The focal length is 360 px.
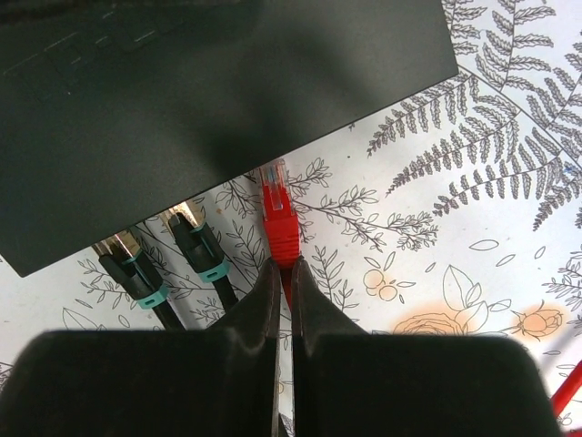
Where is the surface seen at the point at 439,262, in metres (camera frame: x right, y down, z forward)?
(0.065, 0.018, 0.156)

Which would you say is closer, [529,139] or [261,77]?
[261,77]

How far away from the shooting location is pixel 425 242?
0.498ft

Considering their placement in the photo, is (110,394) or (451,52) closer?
(110,394)

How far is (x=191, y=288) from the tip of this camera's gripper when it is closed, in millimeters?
44

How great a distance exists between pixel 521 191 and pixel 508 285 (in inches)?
1.77

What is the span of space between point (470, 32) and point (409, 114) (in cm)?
3.3

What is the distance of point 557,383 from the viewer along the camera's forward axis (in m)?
0.19

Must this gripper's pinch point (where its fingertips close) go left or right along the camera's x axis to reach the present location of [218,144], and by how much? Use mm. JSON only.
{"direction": "left", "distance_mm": 21}

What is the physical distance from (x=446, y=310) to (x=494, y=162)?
70mm

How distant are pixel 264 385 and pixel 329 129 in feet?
0.26

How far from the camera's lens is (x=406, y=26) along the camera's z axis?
3.87 inches

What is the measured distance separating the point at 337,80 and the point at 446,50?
0.105ft

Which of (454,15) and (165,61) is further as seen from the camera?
(454,15)

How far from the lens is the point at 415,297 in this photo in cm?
16.2

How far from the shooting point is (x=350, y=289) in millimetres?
159

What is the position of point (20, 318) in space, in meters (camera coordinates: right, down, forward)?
(-0.122, 0.043, 0.160)

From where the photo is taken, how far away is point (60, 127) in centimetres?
10.5

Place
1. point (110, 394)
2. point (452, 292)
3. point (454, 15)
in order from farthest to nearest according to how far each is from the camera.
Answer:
point (452, 292) → point (454, 15) → point (110, 394)

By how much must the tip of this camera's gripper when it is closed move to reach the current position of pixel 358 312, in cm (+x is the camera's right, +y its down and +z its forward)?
(3.2, 2.2, 1.5)

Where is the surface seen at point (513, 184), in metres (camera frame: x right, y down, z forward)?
(0.090, -0.015, 0.143)

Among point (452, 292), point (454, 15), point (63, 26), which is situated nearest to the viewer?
point (63, 26)

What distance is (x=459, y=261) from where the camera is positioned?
156mm

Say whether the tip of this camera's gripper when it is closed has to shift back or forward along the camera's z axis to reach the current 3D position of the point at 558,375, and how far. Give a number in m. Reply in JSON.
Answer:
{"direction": "forward", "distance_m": 0.034}

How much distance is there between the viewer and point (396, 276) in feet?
0.52

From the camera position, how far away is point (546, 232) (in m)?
0.15

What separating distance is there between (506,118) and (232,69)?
10.3 cm
